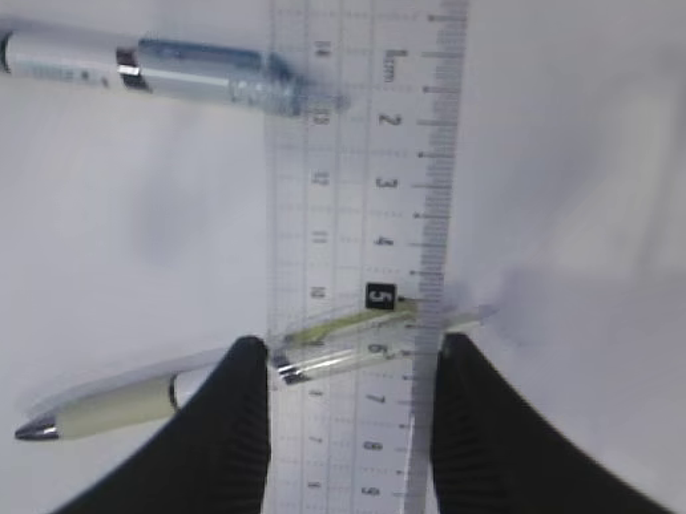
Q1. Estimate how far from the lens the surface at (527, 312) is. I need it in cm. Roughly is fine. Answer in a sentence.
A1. The estimated depth of the surface at (527, 312) from the camera is 20 centimeters.

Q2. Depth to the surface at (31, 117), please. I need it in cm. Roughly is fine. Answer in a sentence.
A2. Relative to the camera, the surface at (31, 117) sits at a depth of 20 centimeters.

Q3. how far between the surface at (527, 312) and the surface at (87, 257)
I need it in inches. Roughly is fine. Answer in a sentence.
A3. A straight line from the surface at (527, 312) to the surface at (87, 257) would be 5 inches long.

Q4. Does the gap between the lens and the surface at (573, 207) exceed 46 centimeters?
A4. no

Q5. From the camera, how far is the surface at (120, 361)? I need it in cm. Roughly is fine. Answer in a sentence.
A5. The distance between the lens and the surface at (120, 361) is 21 centimeters.

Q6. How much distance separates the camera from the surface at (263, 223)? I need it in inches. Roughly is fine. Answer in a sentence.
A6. The camera sees the surface at (263, 223) at a depth of 8 inches.

